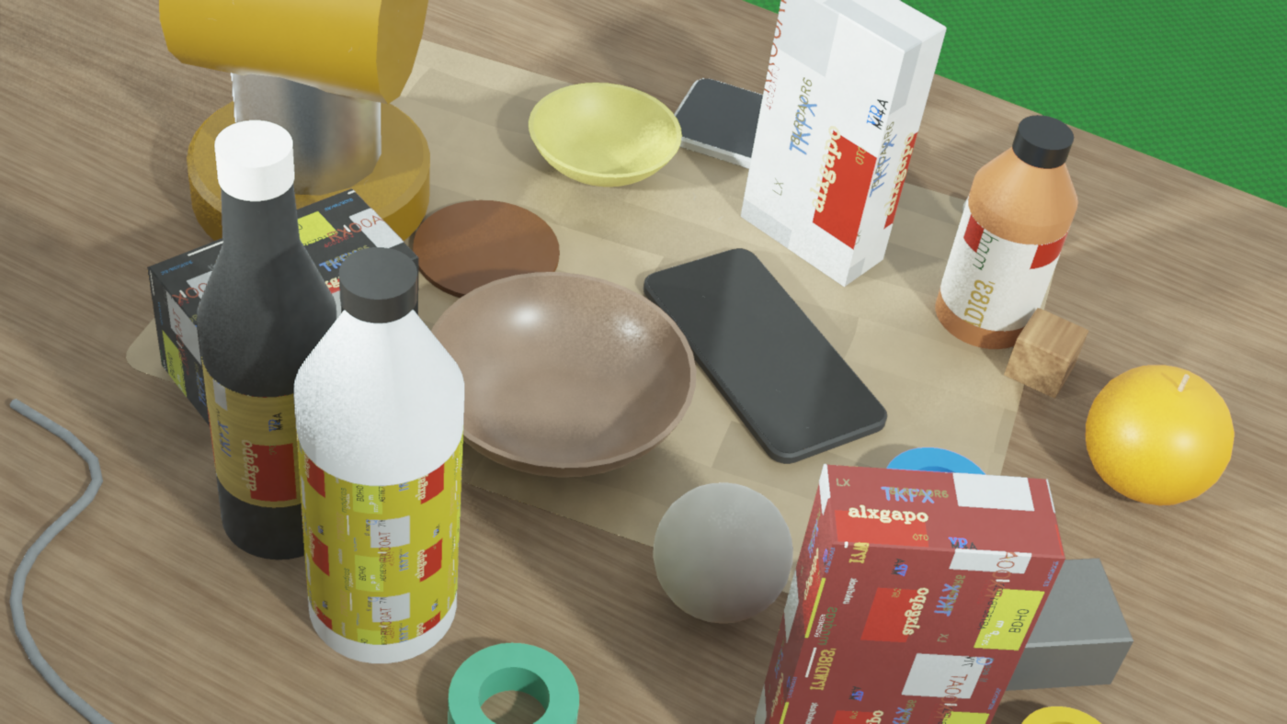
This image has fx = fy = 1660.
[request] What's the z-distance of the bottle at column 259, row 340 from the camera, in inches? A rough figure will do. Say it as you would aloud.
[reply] twenty-eight inches
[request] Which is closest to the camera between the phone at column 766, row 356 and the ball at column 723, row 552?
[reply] the ball
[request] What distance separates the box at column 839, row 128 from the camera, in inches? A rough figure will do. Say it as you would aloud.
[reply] thirty-seven inches
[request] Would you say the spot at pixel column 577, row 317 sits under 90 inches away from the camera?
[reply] yes
